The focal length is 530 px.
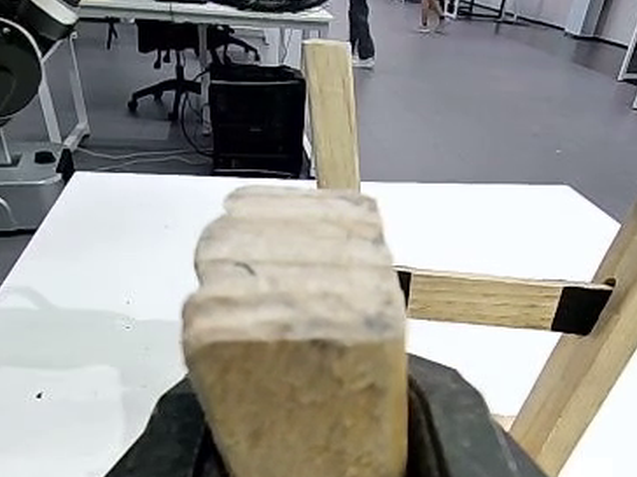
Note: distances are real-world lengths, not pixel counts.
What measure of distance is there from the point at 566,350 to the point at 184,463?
200 mm

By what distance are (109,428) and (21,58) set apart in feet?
0.777

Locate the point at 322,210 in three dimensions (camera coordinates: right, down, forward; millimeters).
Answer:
(1, -4, 76)

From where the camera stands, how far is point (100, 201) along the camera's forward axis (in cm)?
64.6

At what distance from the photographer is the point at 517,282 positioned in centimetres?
19.4

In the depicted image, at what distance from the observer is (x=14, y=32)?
347 millimetres

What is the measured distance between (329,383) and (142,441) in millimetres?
28

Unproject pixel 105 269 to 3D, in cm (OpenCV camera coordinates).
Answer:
(-20.0, 3.1, 50.8)

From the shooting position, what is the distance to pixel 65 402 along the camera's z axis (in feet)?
1.137

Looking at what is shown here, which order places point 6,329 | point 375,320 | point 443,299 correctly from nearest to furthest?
point 375,320, point 443,299, point 6,329

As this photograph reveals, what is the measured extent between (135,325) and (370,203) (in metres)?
0.390

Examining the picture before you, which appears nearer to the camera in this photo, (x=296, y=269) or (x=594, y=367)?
(x=296, y=269)

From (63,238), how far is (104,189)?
0.432ft

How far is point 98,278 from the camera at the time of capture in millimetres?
491

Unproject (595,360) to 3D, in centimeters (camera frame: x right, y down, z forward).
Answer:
(11.0, 4.8, 20.4)

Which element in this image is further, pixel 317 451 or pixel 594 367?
pixel 594 367

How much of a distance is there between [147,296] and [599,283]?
1.212 ft

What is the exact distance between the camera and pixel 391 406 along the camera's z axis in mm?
58

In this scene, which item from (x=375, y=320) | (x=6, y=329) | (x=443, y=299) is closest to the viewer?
(x=375, y=320)

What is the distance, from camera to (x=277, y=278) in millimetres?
61

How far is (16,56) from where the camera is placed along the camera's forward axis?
0.356m

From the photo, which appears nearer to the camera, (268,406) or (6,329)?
(268,406)

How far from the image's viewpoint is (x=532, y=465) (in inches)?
2.36
